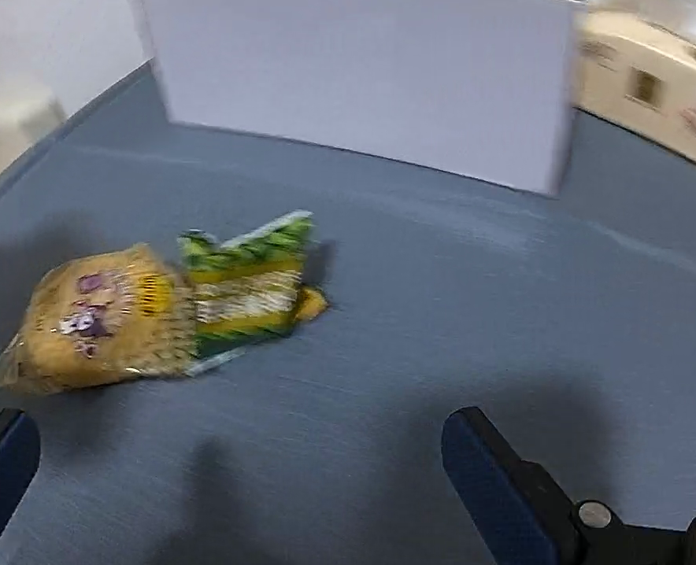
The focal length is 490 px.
Q: Distance of the spot at pixel (485, 409) from the lens, in cm?
A: 18.7
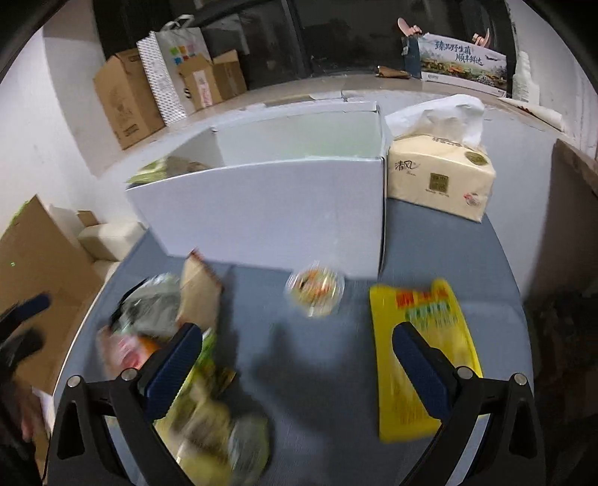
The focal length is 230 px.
Q: Distance of the spot at pixel (148, 373) from the lens, in cm?
A: 6.4
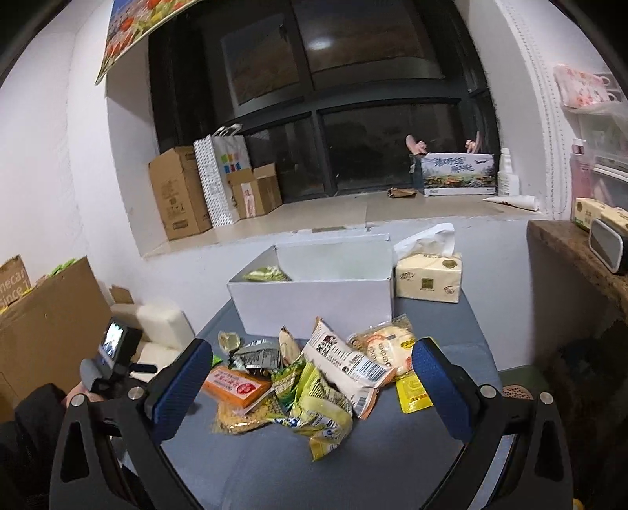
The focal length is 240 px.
Q: Distance of the spot at pixel (479, 108) from the lens, in cm?
A: 67.2
